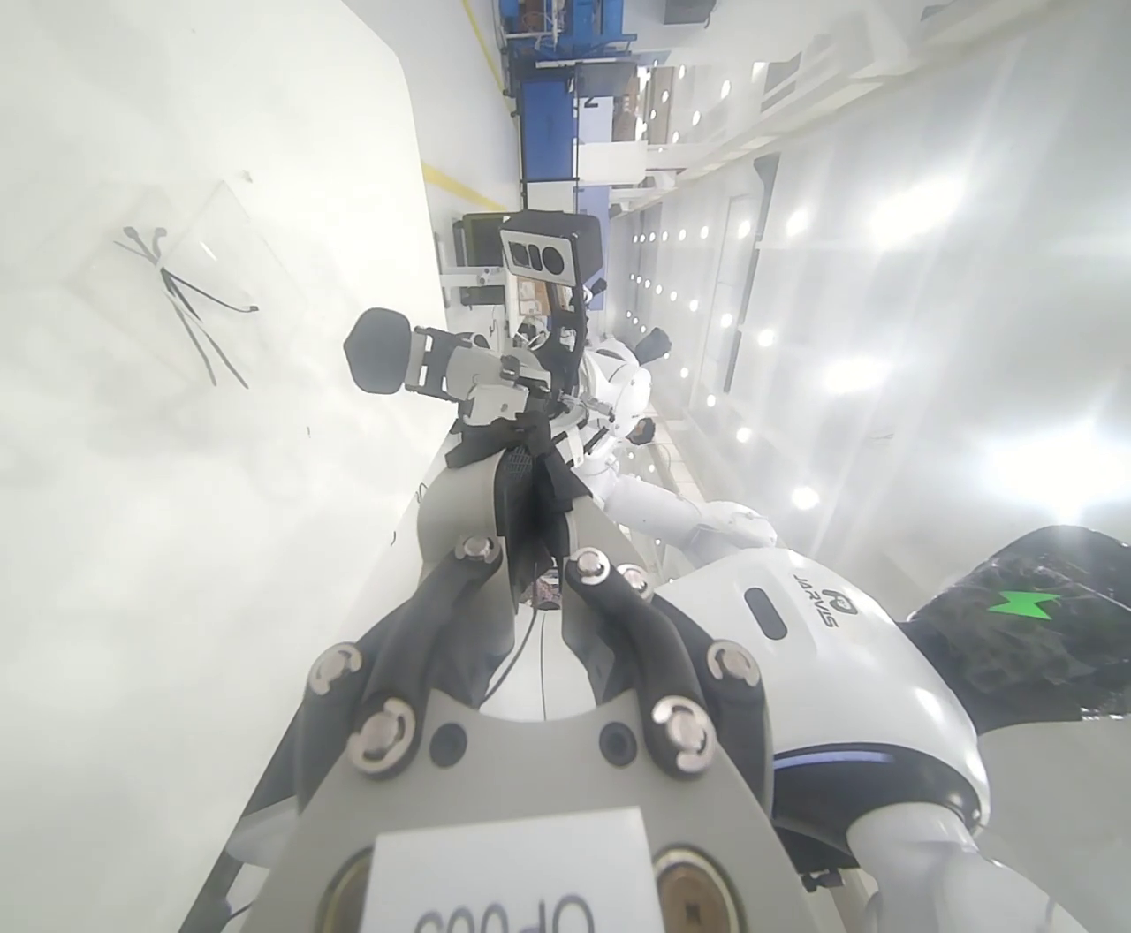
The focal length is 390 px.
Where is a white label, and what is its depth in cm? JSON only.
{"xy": [579, 873], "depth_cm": 4.7}
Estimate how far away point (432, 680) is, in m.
0.070
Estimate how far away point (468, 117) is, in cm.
346.9
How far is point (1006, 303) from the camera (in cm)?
310.0
